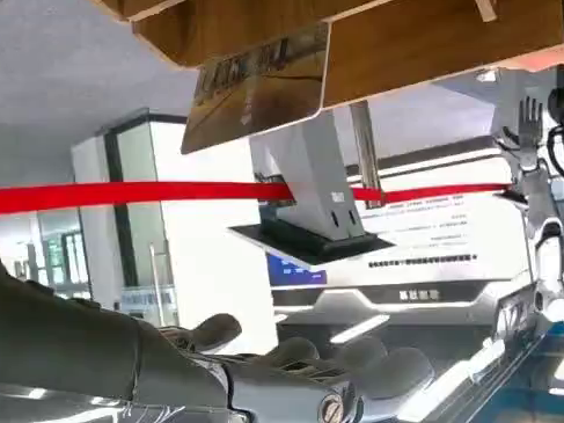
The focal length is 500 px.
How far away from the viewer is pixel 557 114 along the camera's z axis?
5.747ft

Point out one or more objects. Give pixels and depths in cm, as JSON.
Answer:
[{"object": "card", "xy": [262, 82], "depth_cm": 15.3}, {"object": "tray", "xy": [410, 51], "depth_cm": 16.1}]

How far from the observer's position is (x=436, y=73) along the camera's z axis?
157 mm

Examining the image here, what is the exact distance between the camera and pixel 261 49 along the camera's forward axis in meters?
0.16

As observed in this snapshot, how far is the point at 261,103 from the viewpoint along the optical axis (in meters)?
0.15

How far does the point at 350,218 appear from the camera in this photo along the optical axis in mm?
1459

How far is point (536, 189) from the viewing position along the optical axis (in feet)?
5.63
